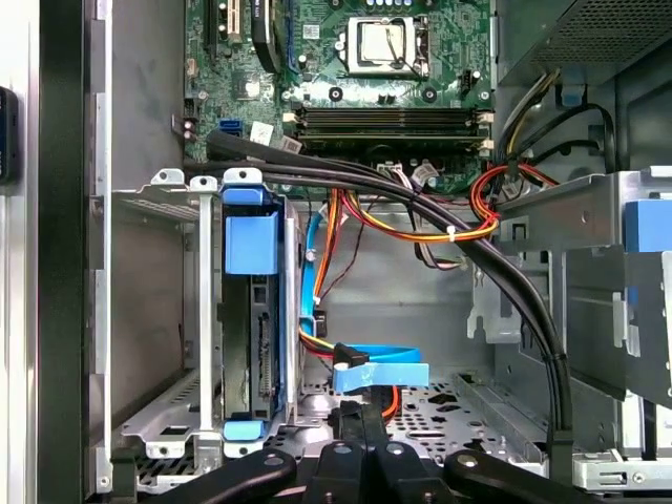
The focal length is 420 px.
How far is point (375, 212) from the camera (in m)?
0.34
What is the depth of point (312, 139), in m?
0.29
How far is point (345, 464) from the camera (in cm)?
10.1
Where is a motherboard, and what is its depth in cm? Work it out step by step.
Position in the image: (376, 83)
Edge pixels: (185, 97), (490, 97)
Apparent size = 490 - 185 = 305 px
Actual size ≈ 24.2 cm
Distance = focal length * actual size / apparent size = 420 * 24.2 / 305 = 33.3 cm
